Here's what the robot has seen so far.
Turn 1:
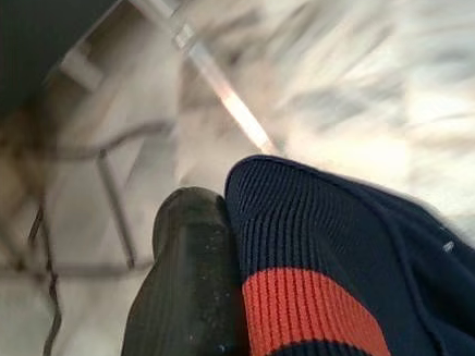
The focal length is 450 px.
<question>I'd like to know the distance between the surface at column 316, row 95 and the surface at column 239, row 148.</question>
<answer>Roughly 9.0 in in a straight line.</answer>
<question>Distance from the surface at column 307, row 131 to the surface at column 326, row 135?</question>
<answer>Somewhere around 1.9 in.</answer>
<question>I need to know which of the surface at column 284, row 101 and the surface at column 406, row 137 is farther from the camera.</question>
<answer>I think the surface at column 284, row 101.</answer>
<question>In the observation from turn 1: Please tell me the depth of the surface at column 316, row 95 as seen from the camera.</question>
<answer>I'd estimate 42.4 in.</answer>
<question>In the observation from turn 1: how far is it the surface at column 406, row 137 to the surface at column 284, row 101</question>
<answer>Roughly 12.5 in in a straight line.</answer>
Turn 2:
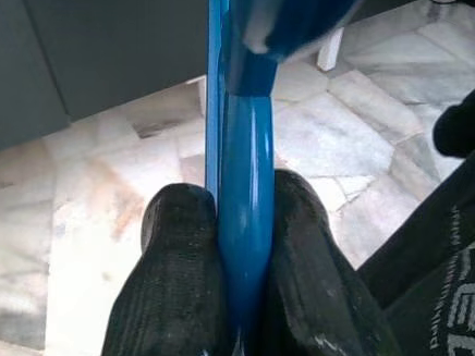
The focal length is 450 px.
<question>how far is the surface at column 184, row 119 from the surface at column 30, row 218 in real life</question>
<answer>Just about 18.1 in.</answer>
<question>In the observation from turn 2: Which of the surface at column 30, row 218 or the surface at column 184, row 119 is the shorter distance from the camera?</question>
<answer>Going with the surface at column 30, row 218.</answer>
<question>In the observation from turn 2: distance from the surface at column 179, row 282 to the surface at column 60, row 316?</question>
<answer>They're about 34.7 in apart.</answer>
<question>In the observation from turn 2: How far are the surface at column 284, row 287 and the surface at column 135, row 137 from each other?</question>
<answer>About 44.0 in apart.</answer>
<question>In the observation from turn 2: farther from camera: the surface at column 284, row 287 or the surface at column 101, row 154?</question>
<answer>The surface at column 101, row 154, by depth.</answer>
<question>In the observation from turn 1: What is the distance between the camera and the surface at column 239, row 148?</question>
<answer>Depth: 44.7 in.</answer>
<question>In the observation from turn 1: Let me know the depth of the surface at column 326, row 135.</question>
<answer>Maybe 40.0 in.</answer>
